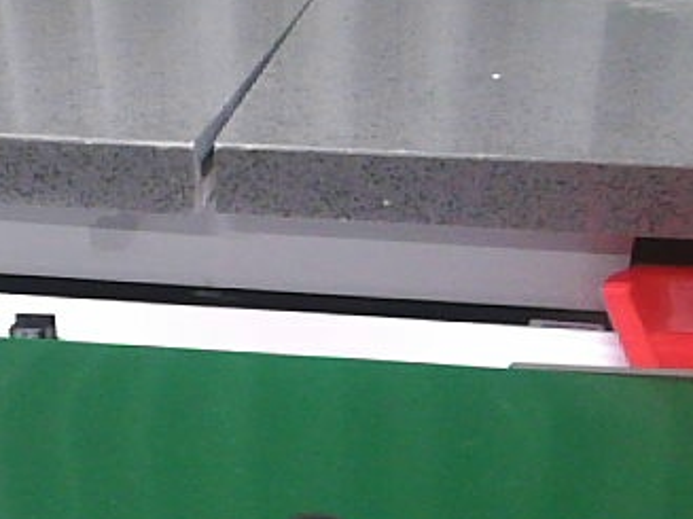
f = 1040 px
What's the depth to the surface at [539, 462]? 33.1 cm
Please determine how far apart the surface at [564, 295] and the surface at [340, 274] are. 12.0 cm
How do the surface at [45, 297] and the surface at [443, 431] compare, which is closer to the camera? the surface at [443, 431]
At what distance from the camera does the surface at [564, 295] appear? 56.9 cm
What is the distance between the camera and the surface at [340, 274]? 57.4 cm
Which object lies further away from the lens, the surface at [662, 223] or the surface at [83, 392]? the surface at [662, 223]
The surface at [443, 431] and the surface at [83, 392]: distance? 12.4 cm
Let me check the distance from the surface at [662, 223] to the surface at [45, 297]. 33.1 cm
